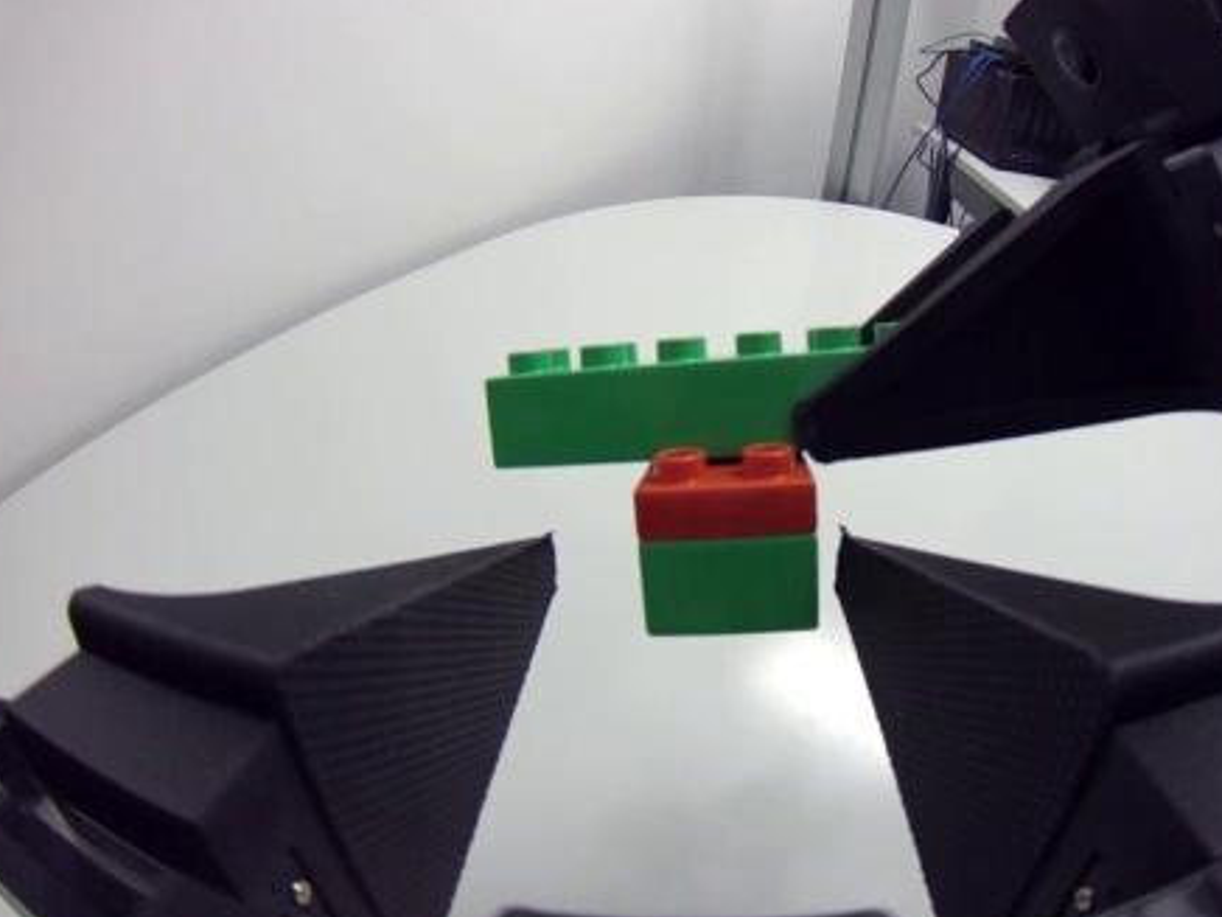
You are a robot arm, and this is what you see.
The overall length of the green brick at x=735, y=584 works out to 0.030 metres.
From the viewpoint of this photo, the green brick at x=735, y=584 is 0.106 metres away.
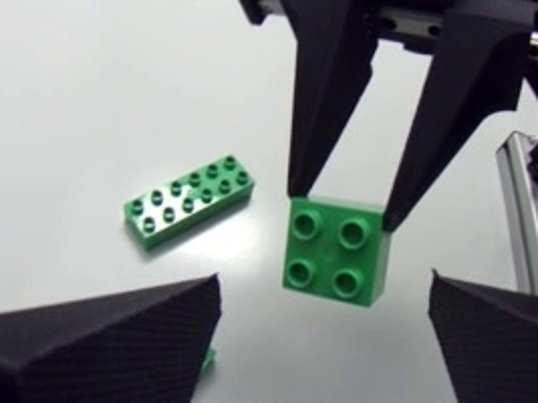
From the viewpoint of this photo, the green brick at x=335, y=250 is 0.144 metres away.
